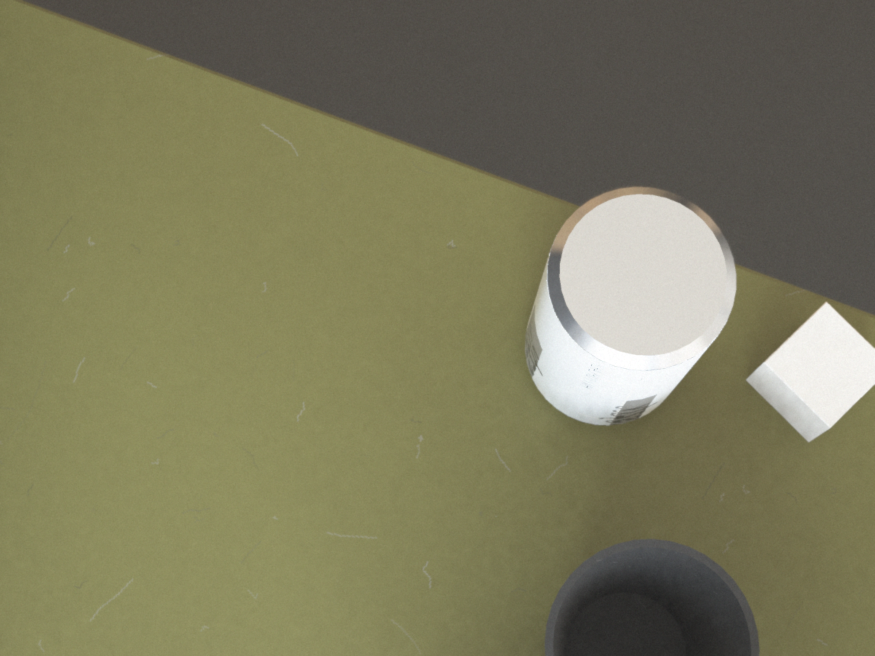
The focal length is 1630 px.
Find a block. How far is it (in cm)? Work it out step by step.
Location: (817, 372)
Edges: (779, 412), (858, 333)
Size in the image = √((858 − 779)² + (412 − 333)²) = 112 px
True size ≈ 4.7 cm
Distance = focal length × true size / size in the image = 1630 × 4.7 / 112 = 68.4 cm
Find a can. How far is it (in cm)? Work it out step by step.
Location: (627, 304)
Edges: (553, 246), (694, 363)
Size in the image = √((694 − 553)² + (363 − 246)²) = 183 px
True size ≈ 6.4 cm
Distance = focal length × true size / size in the image = 1630 × 6.4 / 183 = 57.0 cm
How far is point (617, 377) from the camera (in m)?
0.576
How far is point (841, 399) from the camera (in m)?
0.642
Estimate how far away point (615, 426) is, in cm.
67.5
